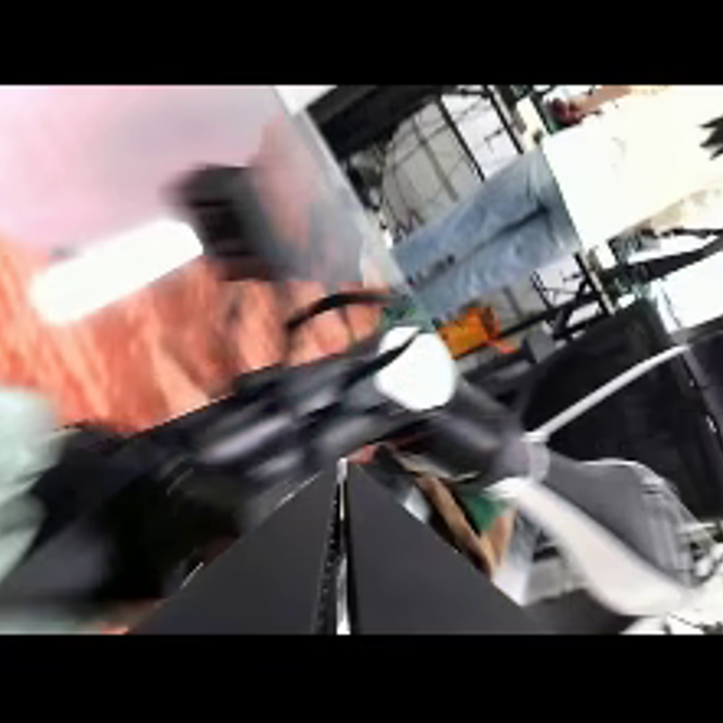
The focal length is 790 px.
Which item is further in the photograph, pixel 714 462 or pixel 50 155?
pixel 714 462

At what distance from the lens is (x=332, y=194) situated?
1121 mm

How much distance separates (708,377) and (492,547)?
82.0 centimetres

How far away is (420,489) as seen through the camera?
1025 mm

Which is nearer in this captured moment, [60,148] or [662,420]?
[60,148]

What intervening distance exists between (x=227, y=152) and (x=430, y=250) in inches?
65.26

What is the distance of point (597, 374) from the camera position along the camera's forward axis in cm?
177.0

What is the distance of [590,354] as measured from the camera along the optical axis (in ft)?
5.83

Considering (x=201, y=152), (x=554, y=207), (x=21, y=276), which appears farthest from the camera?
(x=554, y=207)

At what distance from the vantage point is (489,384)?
1.92 meters

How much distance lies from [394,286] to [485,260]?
133.3 cm

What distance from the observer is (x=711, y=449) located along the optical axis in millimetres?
1641

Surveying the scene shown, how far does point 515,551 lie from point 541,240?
1.37m

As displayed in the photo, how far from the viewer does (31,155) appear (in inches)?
25.59

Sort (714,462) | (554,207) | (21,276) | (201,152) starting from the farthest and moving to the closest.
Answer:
(554,207)
(714,462)
(201,152)
(21,276)

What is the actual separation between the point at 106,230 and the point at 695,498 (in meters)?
1.42

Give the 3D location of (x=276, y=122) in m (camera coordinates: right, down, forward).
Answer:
(-0.115, -0.323, 1.061)

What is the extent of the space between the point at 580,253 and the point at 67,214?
2105 mm

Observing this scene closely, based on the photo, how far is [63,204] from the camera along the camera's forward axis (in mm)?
660

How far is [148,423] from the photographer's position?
0.65 m

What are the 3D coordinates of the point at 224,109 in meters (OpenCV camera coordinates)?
(-0.167, -0.306, 0.953)

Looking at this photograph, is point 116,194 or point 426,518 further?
point 426,518

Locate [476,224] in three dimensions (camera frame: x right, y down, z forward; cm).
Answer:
(35.4, -42.6, 244.9)
